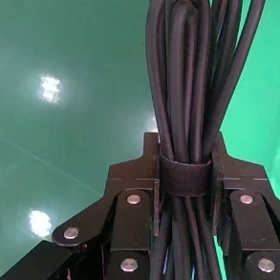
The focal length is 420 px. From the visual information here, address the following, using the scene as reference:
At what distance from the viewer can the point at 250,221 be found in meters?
0.111

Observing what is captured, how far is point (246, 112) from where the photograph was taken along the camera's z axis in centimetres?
38.6

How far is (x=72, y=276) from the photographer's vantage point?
0.103 metres

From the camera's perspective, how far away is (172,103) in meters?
0.142

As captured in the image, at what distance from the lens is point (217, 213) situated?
13.9 centimetres

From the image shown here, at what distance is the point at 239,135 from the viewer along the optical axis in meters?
0.395

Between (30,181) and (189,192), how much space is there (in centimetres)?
52.8

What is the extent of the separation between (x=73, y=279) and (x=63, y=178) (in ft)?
1.602

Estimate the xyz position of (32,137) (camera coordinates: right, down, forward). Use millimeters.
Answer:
(-156, -4, 616)

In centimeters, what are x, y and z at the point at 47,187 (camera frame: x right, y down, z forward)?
(-13.4, 7.0, 61.3)

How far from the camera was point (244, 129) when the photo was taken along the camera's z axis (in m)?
0.390

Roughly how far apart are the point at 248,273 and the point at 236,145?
0.317 meters

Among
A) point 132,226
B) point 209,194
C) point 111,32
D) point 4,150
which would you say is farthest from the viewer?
point 4,150

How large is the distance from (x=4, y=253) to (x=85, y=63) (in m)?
0.405

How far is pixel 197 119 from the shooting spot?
0.143m

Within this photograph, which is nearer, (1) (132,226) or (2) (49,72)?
(1) (132,226)

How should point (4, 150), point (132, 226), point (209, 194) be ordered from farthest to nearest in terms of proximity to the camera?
point (4, 150)
point (209, 194)
point (132, 226)

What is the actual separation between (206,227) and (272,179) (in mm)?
253

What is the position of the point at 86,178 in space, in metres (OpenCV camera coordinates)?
(-0.069, 0.050, 0.550)

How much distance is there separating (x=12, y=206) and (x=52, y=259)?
2.036ft

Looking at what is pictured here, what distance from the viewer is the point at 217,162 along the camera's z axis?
0.145 metres

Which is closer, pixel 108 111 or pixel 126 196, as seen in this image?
pixel 126 196
